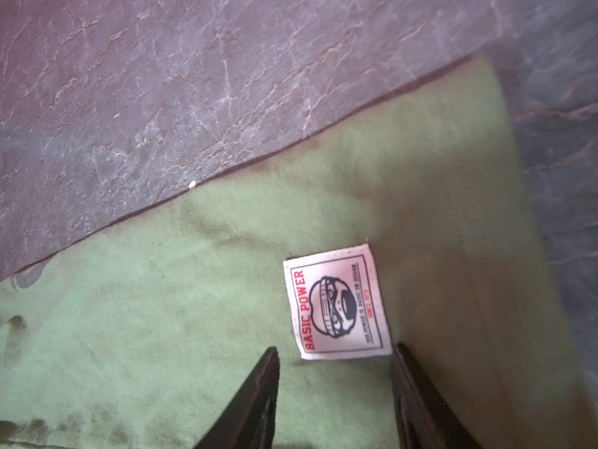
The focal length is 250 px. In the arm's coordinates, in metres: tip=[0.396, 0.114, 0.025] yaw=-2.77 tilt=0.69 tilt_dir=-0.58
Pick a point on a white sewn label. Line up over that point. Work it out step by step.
White sewn label: pixel (333, 286)
Where the gripper would land: (342, 349)
Offset right in the image ≈ -0.004 m
Offset up in the image ≈ 0.024 m
Image right, in the arm's axes = (cos(yaw), sin(yaw)) = (cos(-2.77), sin(-2.77)) = (-0.932, -0.363)
Image up, in the arm's axes = (-sin(yaw), cos(yaw)) = (0.363, -0.932)
Move = offset right · image right + offset up · image up = -0.004 · (-0.932, -0.363) + 0.024 · (0.363, -0.932) = (0.012, -0.021) m
Goal = tip + move = (0.396, 0.114) + (0.012, -0.021) = (0.408, 0.093) m
Length of the move = √(0.012² + (-0.021)²) = 0.024 m
Lined up already (within 0.02 m)? 0.024 ≥ 0.02, so no
